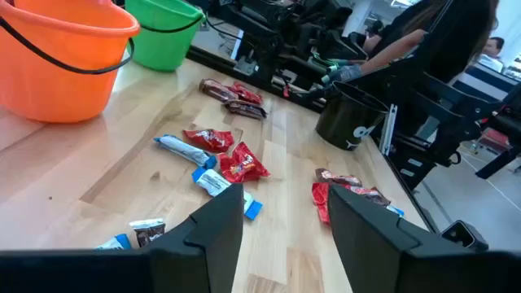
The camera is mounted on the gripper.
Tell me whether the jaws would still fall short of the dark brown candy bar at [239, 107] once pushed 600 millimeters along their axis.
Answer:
no
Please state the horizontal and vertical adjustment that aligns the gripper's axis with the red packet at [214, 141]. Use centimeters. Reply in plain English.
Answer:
Aligning the claw with the red packet at [214, 141] in the gripper's frame takes 8.4 centimeters left and 7.0 centimeters down.
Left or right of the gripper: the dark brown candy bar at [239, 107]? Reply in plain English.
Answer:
The side of the gripper that the dark brown candy bar at [239, 107] is on is the left.
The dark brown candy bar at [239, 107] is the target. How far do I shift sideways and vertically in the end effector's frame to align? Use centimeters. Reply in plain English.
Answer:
The in-plane displacement from the gripper axis to the dark brown candy bar at [239, 107] amounts to 5.9 centimeters left and 4.7 centimeters down.
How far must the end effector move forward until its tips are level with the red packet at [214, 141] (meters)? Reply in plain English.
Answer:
Counting only the direction the gripper points, the red packet at [214, 141] is ahead of the jaw tips by 0.284 meters.
